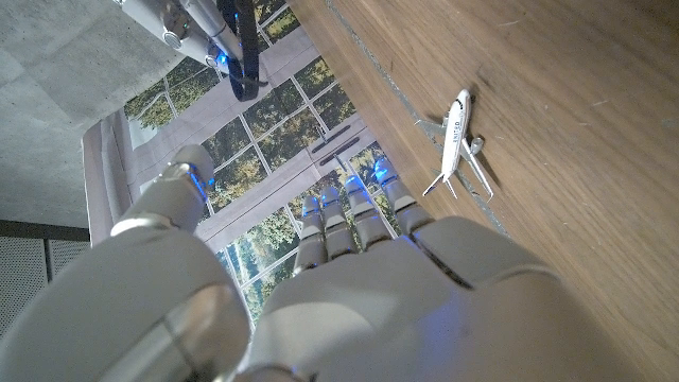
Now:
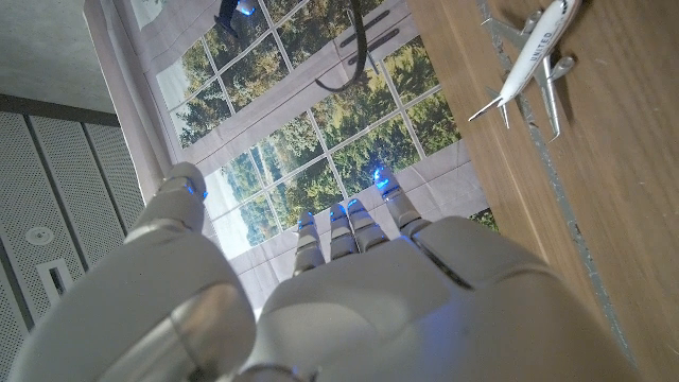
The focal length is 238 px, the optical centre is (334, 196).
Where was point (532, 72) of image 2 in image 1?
[457, 151]
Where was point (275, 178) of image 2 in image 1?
[251, 275]
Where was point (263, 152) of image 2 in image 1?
[240, 248]
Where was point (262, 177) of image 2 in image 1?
[237, 276]
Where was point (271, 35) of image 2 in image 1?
[252, 147]
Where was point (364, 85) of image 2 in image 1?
[335, 180]
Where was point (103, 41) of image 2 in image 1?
[94, 161]
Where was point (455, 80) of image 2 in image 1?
[410, 170]
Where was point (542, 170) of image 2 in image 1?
[495, 231]
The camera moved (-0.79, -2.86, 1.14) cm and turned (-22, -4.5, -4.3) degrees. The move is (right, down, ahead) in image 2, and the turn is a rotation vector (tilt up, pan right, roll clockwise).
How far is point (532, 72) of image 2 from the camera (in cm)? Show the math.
Same point in image 1: (457, 151)
Lens distortion: small, but non-square pixels can throw off triangulation
Depth by eye: about 20.0 cm
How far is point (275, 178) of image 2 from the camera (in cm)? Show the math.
Same point in image 1: (251, 275)
Lens distortion: small
With the camera's turn undone = (251, 275) rotated by (22, 4.5, 4.3) degrees = (273, 175)
Parallax in y = 175 - 178 = -3 px, too small to triangulate
Depth by eye: about 61.8 cm
